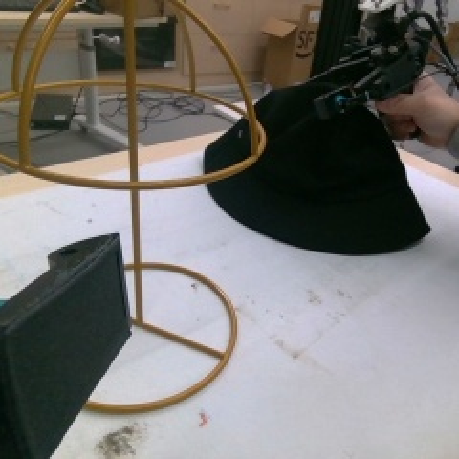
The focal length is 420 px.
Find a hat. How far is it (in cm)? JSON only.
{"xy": [324, 196], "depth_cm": 51.0}
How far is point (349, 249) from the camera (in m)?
0.48
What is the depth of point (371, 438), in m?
0.29
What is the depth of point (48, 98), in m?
2.05
